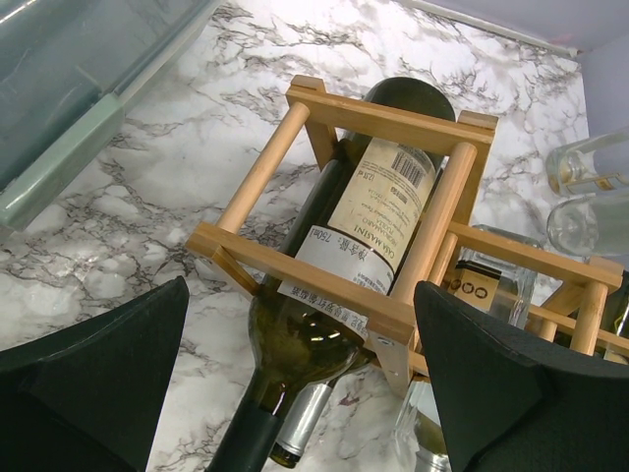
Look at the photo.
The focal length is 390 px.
Report the depth value at point (419, 430). [centimetres] No need to be exact.
approx. 29 cm

What's the camera depth reading for point (470, 159)? [centimetres] No need to be exact.
approx. 20 cm

How far from the camera would you say point (301, 449) is? [centimetres] No need to be exact.
approx. 30 cm

Compute the depth of point (397, 118) in camera coordinates. [centimetres] No need to be exact.
approx. 22 cm

Work out how far point (204, 368) is from the camera's viewpoint. [centimetres] No need to be exact.
approx. 36 cm

Which is farther out, point (60, 313) or point (459, 80)?
point (459, 80)

